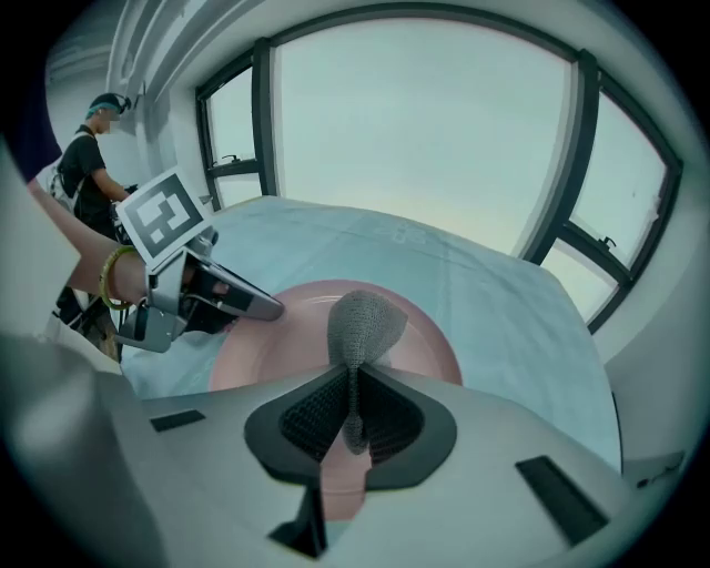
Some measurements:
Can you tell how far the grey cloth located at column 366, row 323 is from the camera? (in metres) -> 0.117 metres
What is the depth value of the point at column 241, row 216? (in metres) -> 0.521 metres
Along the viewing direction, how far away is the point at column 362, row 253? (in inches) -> 14.3 inches
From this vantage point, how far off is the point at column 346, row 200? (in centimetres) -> 95.8 centimetres
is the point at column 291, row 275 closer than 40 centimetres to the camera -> yes
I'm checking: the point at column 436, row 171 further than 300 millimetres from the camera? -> yes
